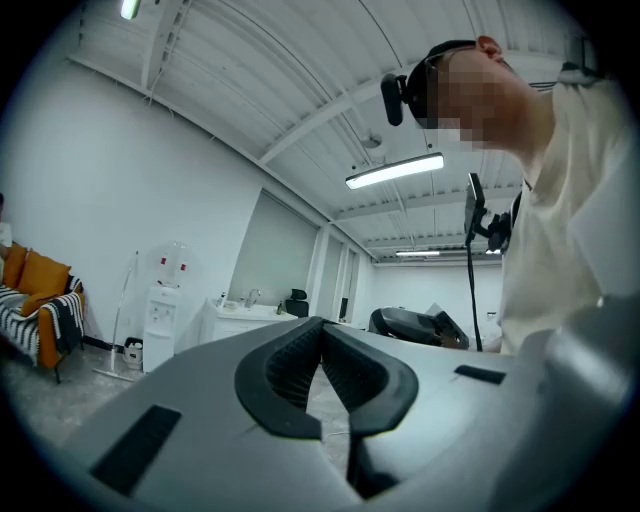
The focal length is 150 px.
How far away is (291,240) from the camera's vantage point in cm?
277.4

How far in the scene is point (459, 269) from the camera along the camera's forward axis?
3822mm

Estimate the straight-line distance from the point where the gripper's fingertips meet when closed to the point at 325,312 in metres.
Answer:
3.60

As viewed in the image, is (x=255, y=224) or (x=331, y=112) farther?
(x=255, y=224)

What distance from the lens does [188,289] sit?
133.3 cm

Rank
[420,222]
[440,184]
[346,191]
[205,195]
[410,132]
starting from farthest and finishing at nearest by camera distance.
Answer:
1. [420,222]
2. [346,191]
3. [440,184]
4. [205,195]
5. [410,132]

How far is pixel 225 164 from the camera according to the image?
166.4 centimetres

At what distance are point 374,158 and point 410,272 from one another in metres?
4.43

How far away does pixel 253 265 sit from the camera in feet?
6.99

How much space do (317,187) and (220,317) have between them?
7.910 ft

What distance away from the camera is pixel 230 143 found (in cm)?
154.8

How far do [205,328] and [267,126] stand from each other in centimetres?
250.3

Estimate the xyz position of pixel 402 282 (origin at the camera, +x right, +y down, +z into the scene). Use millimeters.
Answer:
(2816, 1014, 4795)

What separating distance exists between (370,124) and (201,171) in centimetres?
203.4

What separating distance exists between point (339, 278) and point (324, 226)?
4.693ft

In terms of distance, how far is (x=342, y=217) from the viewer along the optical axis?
3.19 m

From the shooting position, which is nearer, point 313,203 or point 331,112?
point 331,112

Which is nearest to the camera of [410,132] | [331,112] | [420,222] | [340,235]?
[331,112]

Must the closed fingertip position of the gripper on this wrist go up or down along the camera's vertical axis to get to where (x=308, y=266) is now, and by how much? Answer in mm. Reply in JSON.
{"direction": "down", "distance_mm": 226}

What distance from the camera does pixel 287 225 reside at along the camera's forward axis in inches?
106.49

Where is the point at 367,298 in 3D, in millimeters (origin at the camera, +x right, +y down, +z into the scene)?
(1641, 1593, 5054)

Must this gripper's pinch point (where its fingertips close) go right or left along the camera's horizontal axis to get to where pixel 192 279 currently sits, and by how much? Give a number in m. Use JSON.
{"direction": "left", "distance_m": 1.427}

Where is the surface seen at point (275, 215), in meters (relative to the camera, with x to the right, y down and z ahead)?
(-0.771, -0.645, 2.497)

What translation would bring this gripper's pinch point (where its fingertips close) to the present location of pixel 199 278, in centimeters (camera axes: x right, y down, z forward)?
(-137.9, 23.6, 133.0)

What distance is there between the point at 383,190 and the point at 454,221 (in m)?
1.84

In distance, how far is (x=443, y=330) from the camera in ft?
0.49

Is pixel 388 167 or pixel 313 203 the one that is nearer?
pixel 388 167
